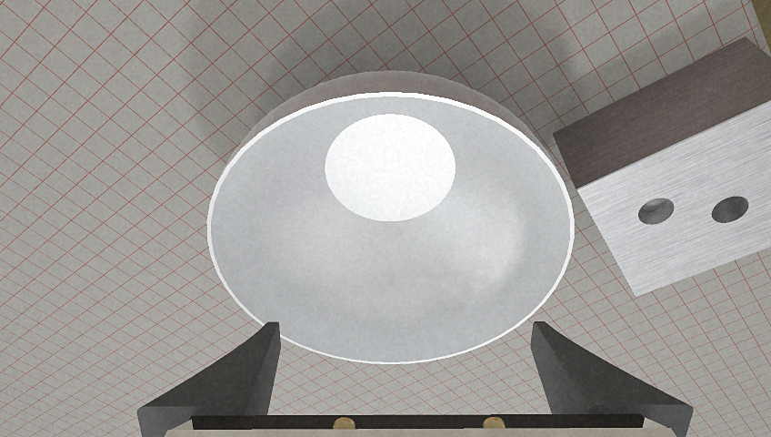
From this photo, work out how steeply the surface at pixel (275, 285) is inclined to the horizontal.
71 deg
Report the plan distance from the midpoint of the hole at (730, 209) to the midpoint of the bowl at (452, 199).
18 centimetres
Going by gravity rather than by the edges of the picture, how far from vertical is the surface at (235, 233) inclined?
19 deg
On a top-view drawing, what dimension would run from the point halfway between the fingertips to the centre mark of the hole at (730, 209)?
18 centimetres
